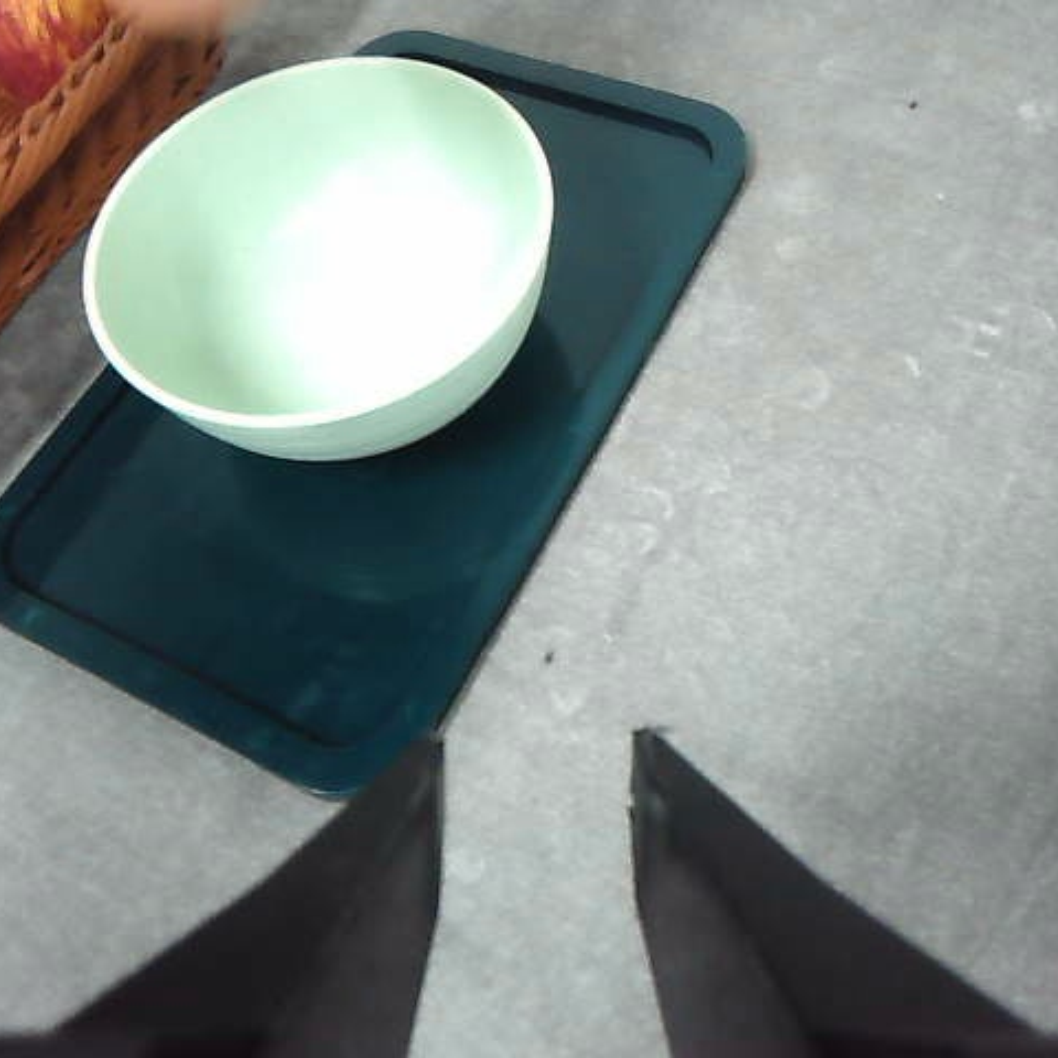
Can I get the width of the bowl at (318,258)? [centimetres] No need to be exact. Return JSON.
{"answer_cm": 12}

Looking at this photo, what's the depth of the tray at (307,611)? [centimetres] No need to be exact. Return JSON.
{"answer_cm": 29}

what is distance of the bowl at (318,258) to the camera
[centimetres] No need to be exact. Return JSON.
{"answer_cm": 33}

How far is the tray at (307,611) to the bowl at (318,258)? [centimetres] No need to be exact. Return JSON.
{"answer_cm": 12}

